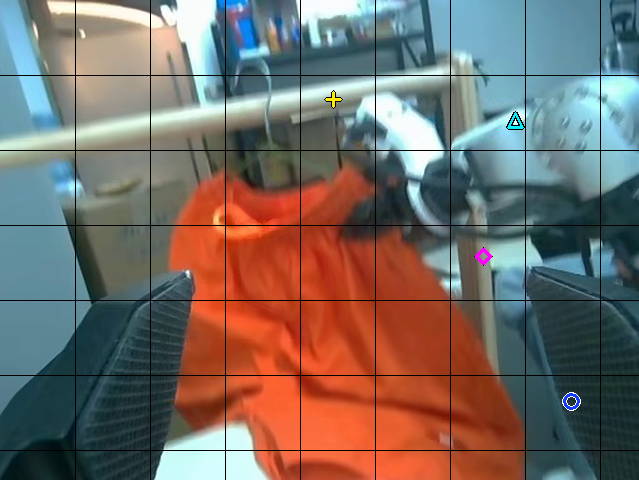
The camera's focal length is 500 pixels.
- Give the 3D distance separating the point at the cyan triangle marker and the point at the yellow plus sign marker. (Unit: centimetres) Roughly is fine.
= 19
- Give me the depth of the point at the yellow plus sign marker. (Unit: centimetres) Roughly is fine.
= 47
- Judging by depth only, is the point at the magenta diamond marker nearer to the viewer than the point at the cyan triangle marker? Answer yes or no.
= no
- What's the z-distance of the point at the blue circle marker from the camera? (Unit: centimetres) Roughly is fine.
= 9
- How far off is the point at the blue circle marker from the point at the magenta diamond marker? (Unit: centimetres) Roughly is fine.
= 38
